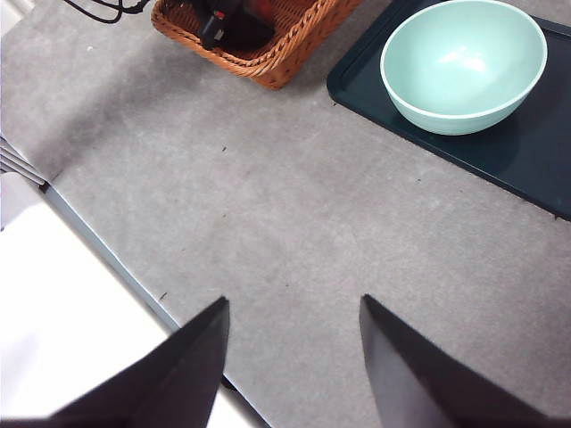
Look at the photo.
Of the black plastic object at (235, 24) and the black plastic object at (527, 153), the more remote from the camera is the black plastic object at (235, 24).
